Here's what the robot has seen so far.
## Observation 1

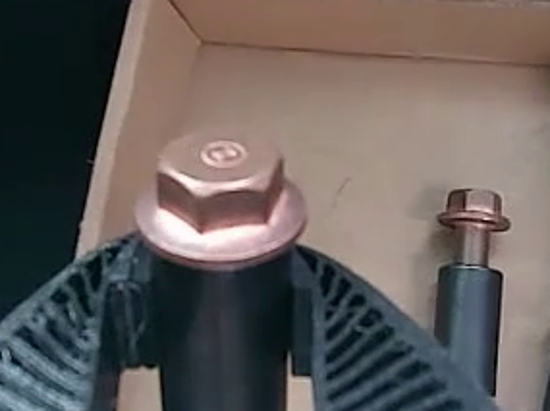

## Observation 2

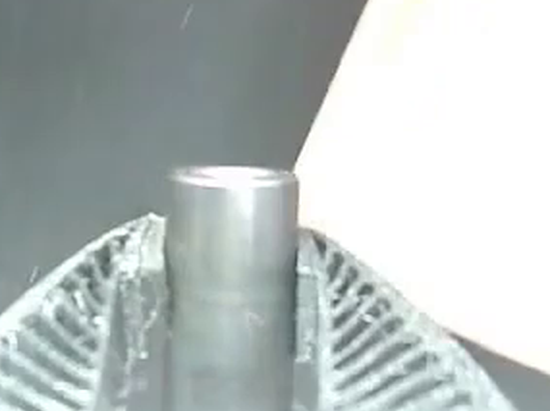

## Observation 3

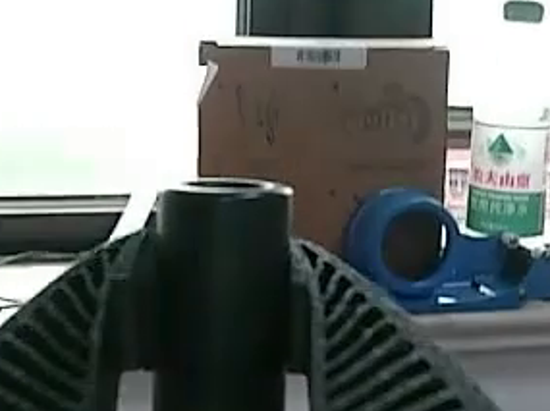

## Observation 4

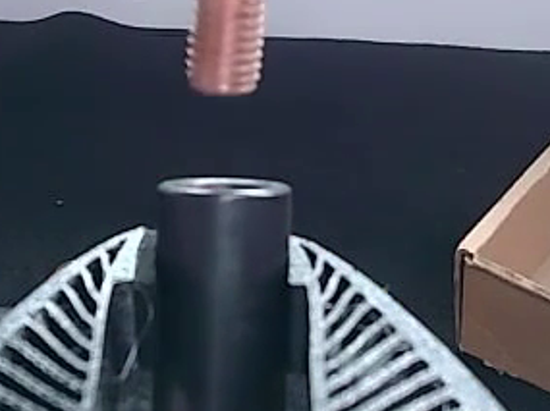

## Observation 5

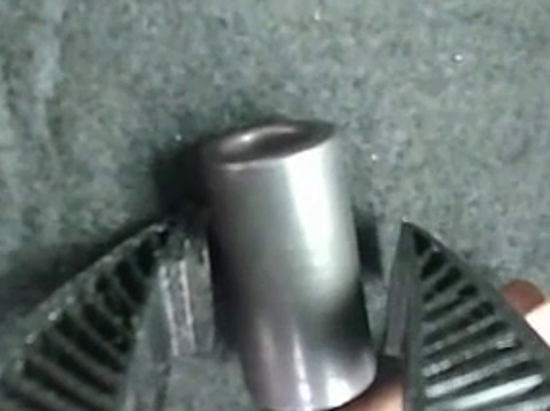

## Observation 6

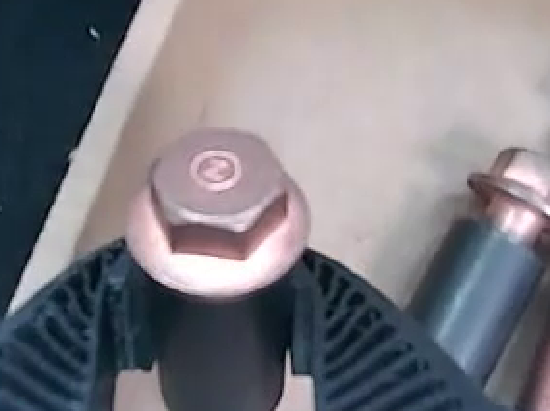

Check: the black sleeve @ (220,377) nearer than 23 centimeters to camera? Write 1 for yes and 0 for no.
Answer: 1
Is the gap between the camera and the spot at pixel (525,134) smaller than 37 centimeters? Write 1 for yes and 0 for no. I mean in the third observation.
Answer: 0
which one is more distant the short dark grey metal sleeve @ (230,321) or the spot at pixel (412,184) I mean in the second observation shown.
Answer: spot at pixel (412,184)
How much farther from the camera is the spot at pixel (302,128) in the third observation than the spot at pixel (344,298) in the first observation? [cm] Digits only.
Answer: 51.6
